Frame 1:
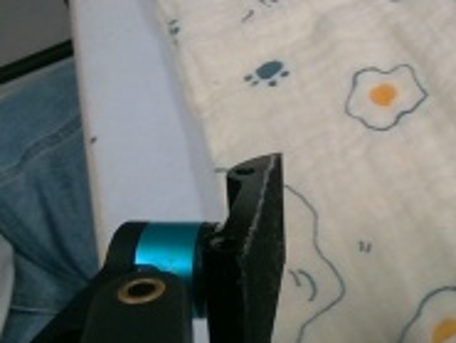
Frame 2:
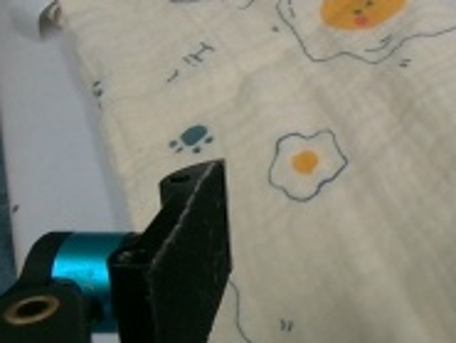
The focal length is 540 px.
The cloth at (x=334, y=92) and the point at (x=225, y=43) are 65 millimeters apart.
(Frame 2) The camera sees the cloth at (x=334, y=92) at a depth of 189 millimeters.
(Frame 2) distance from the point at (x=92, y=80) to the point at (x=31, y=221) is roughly 66 millimeters
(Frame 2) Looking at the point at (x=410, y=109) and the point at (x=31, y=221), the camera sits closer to the point at (x=410, y=109).
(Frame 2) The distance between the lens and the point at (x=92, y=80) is 245 millimeters.
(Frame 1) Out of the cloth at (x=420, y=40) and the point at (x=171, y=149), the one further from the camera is the point at (x=171, y=149).
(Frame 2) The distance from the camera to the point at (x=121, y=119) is 222 millimeters.
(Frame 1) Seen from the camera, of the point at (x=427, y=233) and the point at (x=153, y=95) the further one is the point at (x=153, y=95).
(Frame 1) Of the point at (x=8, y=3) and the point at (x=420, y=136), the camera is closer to the point at (x=420, y=136).
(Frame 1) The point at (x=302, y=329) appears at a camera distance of 136 millimeters.
